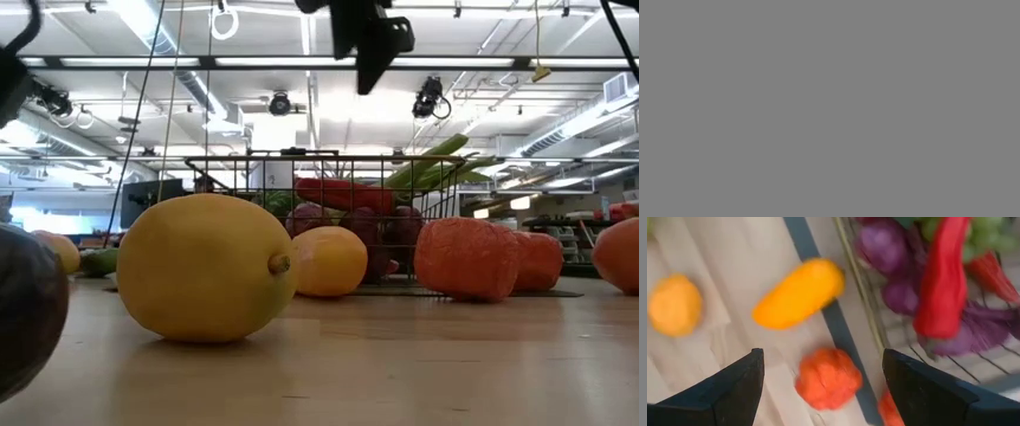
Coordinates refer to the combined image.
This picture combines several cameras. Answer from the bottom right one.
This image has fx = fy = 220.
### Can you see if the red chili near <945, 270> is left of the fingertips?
No.

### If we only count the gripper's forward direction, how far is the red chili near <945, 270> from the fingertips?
2.9 in ahead.

